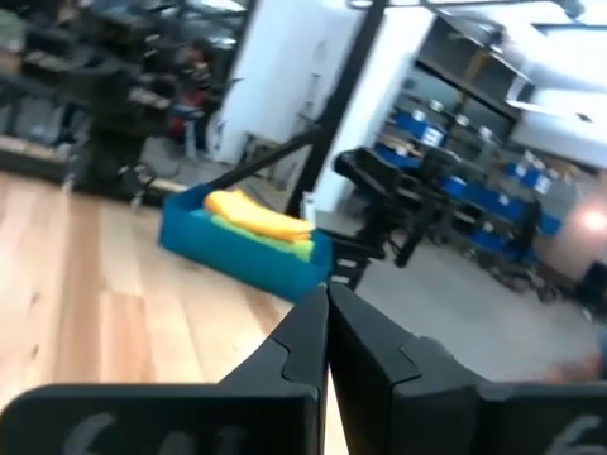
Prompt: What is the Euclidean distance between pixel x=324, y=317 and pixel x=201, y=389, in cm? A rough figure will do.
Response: 5

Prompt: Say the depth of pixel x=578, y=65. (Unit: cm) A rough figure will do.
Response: 476

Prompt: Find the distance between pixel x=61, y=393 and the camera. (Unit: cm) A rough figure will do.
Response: 3

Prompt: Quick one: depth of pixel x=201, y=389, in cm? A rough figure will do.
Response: 3

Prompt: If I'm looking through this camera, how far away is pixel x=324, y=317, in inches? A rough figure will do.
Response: 3

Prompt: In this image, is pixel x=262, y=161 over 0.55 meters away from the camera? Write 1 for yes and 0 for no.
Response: 1

